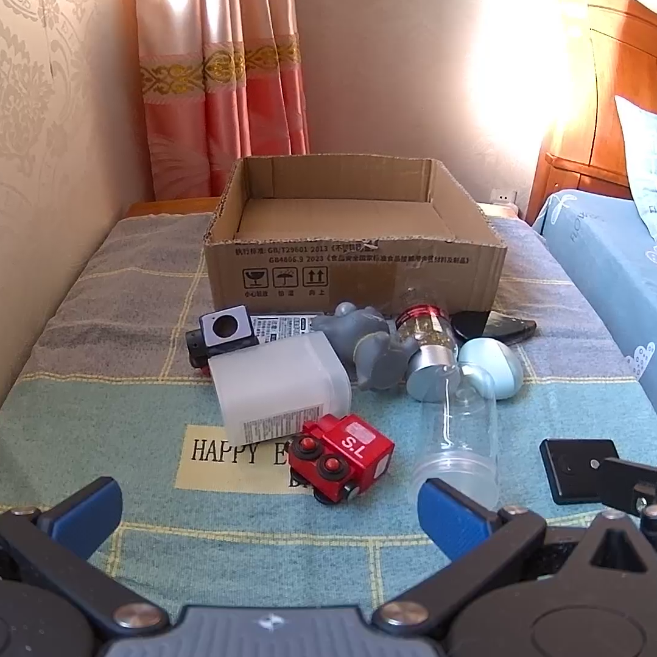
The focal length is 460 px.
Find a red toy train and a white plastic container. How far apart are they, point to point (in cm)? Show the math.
Red toy train: pixel (340, 454), depth ≈ 26.0 cm
White plastic container: pixel (279, 389), depth ≈ 28.3 cm
Gap in the image plane ≈ 5.1 cm
Depth gap = 28.3 − 26.0 = 2.3 cm
Straight-line distance = √(gap in the image plane² + depth gap²) = √(5.1² + 2.3²) = 5.6 cm
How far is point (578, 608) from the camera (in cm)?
5.2
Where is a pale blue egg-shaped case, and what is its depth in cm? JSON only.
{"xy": [488, 367], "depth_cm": 31.2}
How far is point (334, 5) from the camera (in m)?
0.848
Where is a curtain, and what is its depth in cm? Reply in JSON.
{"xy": [221, 80], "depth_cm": 55.4}
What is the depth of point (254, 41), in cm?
63.8
